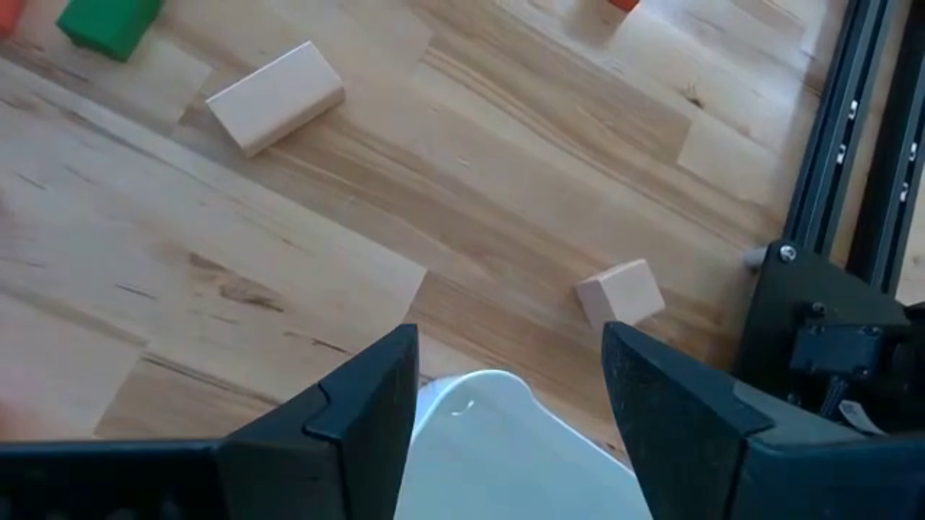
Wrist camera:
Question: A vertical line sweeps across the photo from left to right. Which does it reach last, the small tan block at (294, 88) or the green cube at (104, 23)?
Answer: the small tan block

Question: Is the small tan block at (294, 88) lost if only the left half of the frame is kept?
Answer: no

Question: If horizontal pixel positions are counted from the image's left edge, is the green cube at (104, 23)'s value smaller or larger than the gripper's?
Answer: smaller

